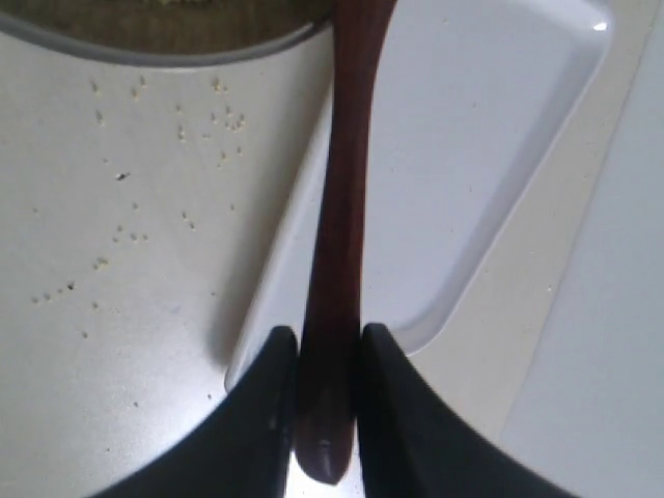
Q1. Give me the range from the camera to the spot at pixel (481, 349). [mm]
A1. 507 millimeters

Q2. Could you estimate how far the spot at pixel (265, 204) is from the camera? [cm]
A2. 22.6 centimeters

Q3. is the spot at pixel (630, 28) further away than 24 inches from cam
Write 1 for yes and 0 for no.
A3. 0

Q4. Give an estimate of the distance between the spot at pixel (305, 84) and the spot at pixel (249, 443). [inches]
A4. 6.2 inches

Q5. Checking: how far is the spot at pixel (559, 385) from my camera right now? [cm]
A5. 61.9 centimeters

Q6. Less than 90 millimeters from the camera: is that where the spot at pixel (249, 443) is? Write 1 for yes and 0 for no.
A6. 1

